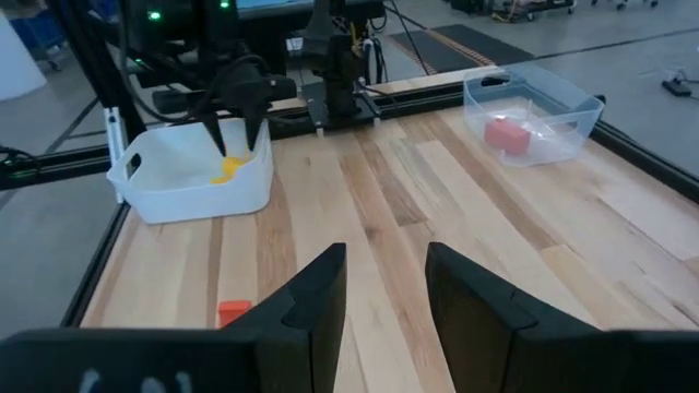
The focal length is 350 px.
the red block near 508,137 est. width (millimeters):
38
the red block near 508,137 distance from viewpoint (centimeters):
50.4
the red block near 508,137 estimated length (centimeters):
6.6
